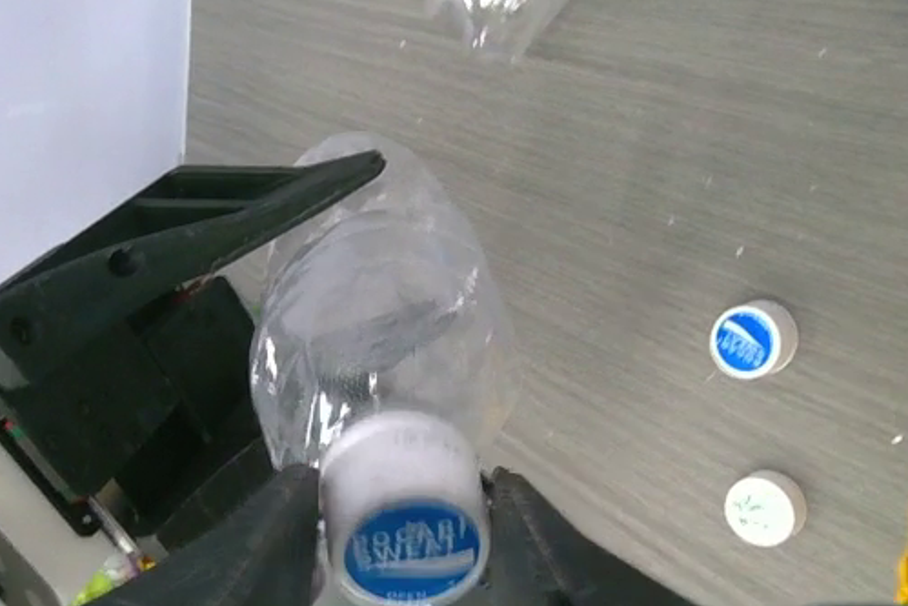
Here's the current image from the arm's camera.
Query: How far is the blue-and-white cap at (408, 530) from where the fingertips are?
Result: 19 mm
